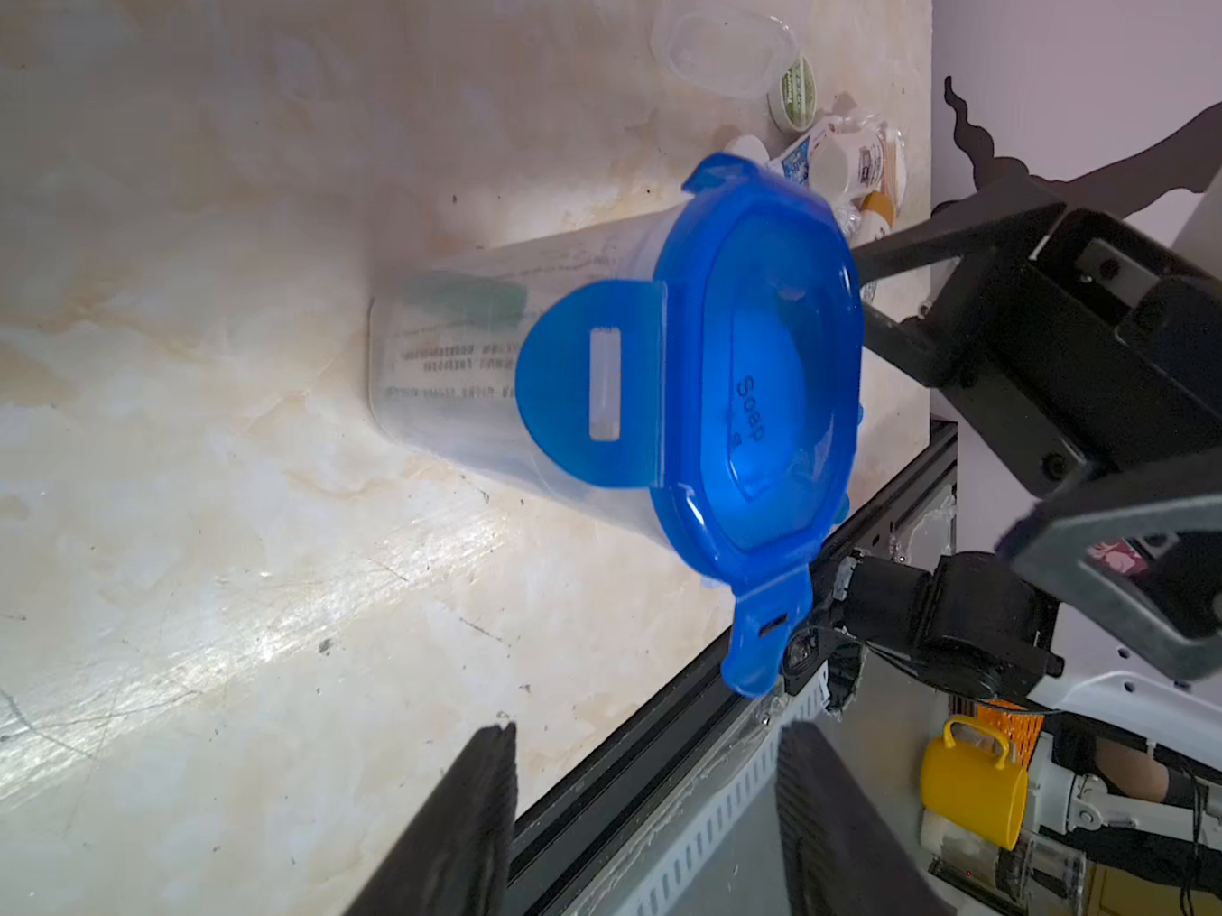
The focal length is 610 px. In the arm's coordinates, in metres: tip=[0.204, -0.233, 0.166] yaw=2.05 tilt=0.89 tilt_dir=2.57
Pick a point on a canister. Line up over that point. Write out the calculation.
Canister: at (460, 370)
Spot straight below the gripper: (298, 558)
Offset right in the image ≈ 0.020 m
Offset up in the image ≈ 0.058 m
Image right, in the arm's axes = (cos(yaw), sin(yaw)) = (cos(2.05), sin(2.05)) = (-0.461, 0.887)
Image up, in the arm's axes = (-sin(yaw), cos(yaw)) = (-0.887, -0.461)
Move = offset right × image right + offset up × image up = 0.020 × (-0.461, 0.887) + 0.058 × (-0.887, -0.461) = (-0.061, -0.009) m
Target = tip + move = (0.204, -0.233) + (-0.061, -0.009) = (0.143, -0.242) m
Length of the move = √((-0.061)² + (-0.009)²) = 0.062 m
Lined up to begin with (within 0.02 m)? 0.062 ≥ 0.02, so no
